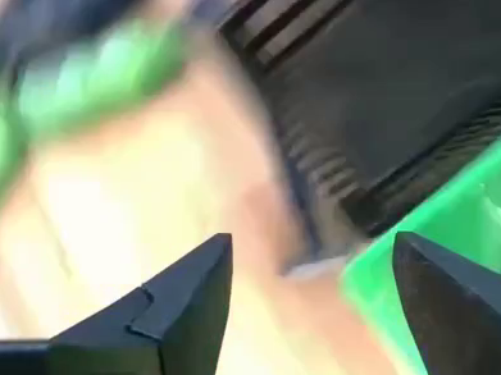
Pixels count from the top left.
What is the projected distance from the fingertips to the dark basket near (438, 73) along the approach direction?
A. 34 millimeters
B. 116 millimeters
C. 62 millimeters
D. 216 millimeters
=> B.
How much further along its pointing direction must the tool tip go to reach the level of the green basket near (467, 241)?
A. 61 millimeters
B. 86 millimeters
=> B.
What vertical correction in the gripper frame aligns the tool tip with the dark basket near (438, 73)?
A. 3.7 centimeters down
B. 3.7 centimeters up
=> B.
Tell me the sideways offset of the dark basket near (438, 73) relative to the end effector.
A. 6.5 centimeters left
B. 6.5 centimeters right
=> B.
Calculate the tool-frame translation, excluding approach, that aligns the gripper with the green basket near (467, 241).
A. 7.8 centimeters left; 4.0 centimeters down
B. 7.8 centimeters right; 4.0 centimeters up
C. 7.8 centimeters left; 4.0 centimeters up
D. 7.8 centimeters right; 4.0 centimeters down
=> D.
